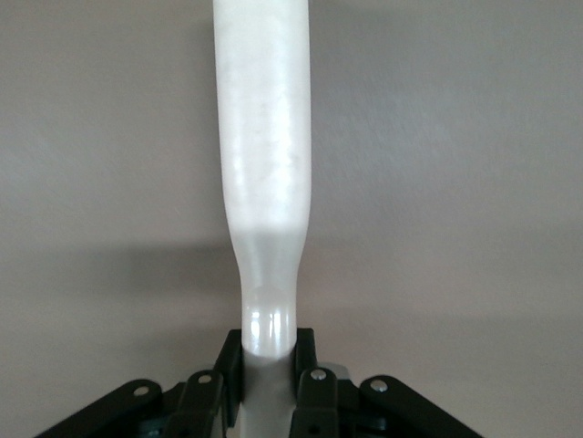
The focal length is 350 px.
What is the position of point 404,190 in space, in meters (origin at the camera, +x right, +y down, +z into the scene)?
(0.065, -0.018, 0.208)

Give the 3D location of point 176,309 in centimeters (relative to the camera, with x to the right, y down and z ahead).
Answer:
(-7.2, 5.5, 21.6)

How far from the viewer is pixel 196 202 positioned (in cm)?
21.1

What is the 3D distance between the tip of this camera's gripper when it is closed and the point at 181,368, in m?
0.09

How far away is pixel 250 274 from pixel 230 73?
0.08 m

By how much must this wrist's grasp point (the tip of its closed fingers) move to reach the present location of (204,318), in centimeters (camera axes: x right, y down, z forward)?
(-4.4, 0.0, 5.2)

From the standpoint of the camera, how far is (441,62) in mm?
202

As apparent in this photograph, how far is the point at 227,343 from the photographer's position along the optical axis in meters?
0.14

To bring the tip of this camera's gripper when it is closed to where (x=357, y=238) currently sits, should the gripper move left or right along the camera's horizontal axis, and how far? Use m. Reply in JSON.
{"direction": "right", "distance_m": 0.049}

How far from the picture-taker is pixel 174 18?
20.3cm

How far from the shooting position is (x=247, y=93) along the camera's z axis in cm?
13.1

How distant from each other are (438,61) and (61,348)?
28.7 cm

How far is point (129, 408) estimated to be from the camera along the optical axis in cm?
10.0

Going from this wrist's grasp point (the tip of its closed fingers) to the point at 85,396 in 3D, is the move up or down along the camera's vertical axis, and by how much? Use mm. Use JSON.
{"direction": "down", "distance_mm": 51}

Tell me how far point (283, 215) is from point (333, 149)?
0.09 meters

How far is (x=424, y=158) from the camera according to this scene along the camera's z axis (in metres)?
0.21

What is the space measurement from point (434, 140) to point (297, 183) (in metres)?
0.11

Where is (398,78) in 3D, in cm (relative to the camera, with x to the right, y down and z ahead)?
(6.1, -8.2, 20.3)

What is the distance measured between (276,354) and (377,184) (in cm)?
11.7

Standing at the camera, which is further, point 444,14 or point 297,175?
point 444,14

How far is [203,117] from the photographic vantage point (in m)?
0.21

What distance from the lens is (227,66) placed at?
0.13m

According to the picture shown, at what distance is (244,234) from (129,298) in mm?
122

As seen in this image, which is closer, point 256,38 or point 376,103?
point 256,38
